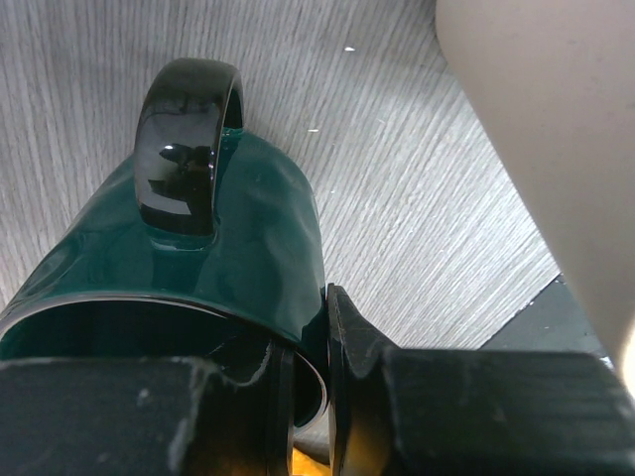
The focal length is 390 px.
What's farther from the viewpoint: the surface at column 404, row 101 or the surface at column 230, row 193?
Probably the surface at column 404, row 101.
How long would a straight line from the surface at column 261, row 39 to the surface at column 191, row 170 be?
Roughly 8.3cm.
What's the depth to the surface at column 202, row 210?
Approximately 8.4cm.
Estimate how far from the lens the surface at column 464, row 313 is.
Maybe 25.9cm.
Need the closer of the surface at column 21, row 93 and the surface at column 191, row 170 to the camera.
The surface at column 191, row 170 is nearer the lens.
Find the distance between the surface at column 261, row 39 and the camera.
The camera is 13.8cm from the surface at column 261, row 39.
